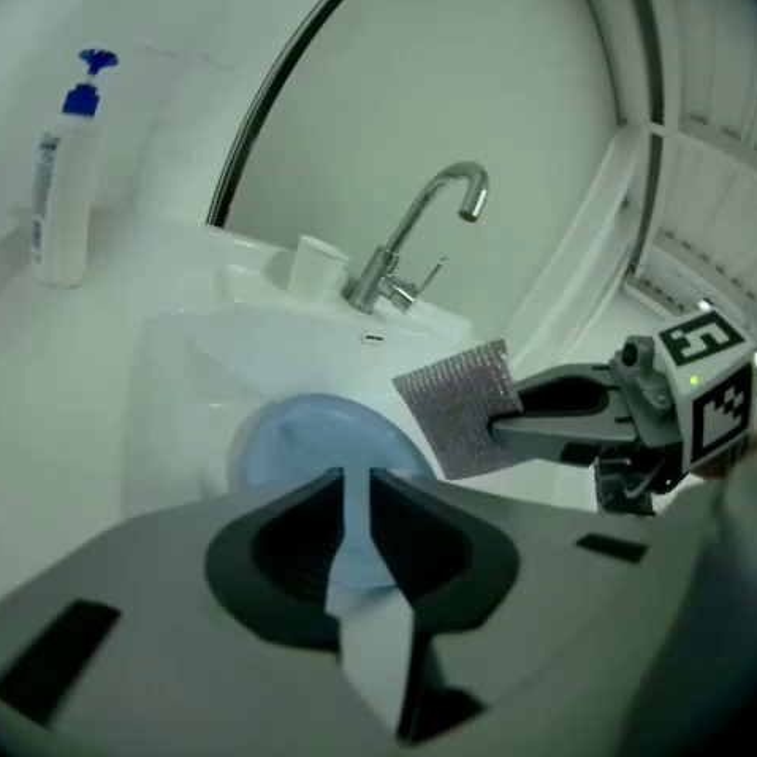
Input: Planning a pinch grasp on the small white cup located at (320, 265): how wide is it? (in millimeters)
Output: Something like 66 mm.
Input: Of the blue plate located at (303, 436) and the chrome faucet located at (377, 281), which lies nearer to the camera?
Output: It's the blue plate.
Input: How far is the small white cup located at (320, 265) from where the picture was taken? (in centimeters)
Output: Estimated at 27.5 cm.
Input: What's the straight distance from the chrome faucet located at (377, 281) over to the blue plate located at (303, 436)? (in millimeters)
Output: About 255 mm, straight-line.
